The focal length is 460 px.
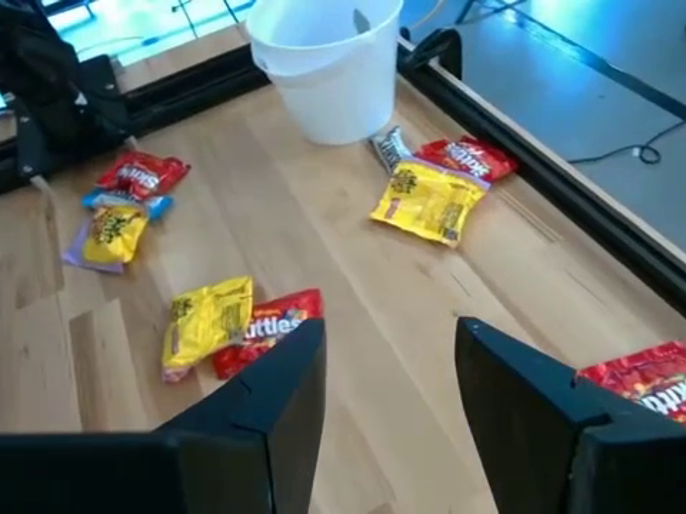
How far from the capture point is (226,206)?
1.482 ft

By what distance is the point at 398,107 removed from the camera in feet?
1.644

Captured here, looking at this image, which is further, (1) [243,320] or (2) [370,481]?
(1) [243,320]

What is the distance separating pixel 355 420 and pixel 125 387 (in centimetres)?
17.6

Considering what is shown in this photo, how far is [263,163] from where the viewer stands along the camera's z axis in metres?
0.482

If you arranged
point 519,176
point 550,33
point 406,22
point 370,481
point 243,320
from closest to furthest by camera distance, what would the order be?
point 370,481
point 243,320
point 519,176
point 550,33
point 406,22

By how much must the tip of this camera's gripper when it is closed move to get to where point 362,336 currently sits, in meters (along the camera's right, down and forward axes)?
(0.001, 0.040, 0.235)

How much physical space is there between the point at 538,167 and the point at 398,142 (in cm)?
13.0

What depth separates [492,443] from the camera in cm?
8.4

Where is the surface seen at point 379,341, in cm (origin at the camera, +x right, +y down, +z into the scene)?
(2.7, 6.2, 33.9)

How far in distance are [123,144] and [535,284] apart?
0.465m

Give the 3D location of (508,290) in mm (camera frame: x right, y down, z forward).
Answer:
(125, 25, 347)

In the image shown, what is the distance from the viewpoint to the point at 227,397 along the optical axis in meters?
0.067

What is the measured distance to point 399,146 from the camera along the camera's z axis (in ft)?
1.445

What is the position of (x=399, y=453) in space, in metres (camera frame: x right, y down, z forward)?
(0.036, 0.124, 0.290)

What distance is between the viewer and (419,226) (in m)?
0.390

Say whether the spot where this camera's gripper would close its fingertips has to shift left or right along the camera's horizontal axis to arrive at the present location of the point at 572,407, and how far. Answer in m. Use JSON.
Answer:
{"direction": "right", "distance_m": 0.019}

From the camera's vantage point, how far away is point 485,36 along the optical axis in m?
2.154

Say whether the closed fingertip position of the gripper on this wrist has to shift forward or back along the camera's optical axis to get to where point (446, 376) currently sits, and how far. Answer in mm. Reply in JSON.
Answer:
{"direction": "forward", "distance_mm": 206}

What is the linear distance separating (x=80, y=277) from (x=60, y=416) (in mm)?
131

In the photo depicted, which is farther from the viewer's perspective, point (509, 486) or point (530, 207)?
point (530, 207)

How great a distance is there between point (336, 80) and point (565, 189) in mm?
216

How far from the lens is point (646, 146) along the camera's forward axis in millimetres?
1572

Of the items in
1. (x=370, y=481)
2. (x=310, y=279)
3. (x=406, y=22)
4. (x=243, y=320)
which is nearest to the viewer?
(x=370, y=481)

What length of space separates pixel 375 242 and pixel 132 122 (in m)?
0.335

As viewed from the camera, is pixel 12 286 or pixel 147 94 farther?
pixel 147 94

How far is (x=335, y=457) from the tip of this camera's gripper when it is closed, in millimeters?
216
